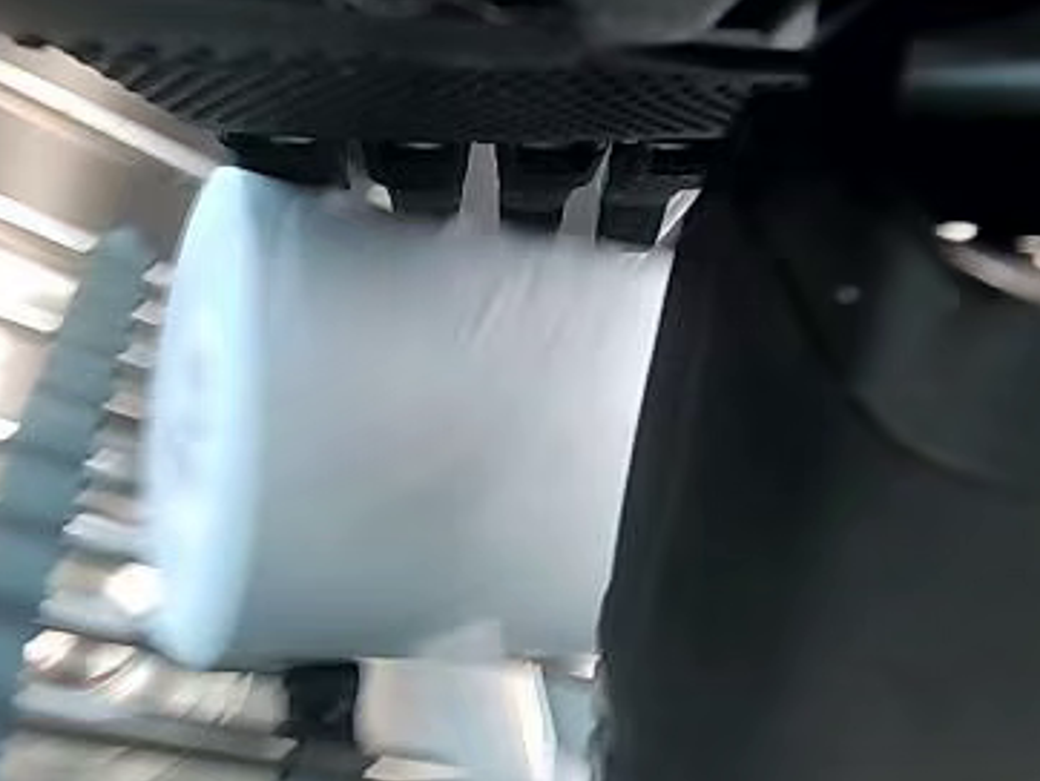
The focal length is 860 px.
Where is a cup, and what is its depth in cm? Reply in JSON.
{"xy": [397, 446], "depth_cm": 11.0}
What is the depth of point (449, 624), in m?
0.112
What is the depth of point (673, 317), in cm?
6.3
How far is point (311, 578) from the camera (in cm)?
11.1
